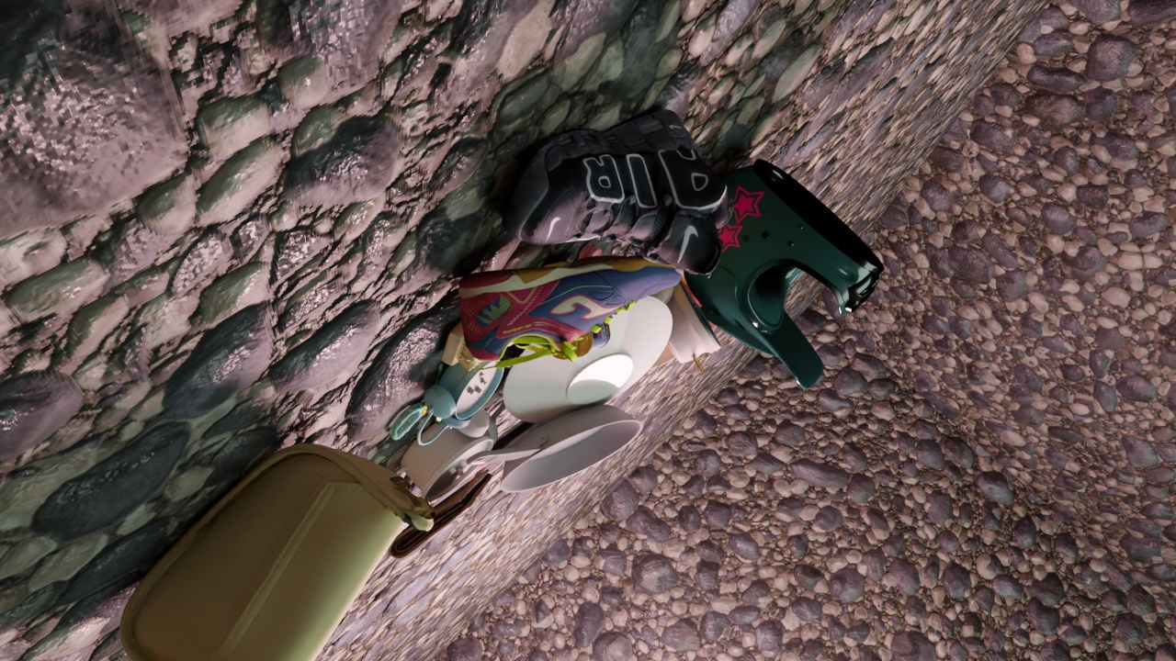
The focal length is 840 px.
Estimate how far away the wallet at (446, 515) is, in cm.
99.9
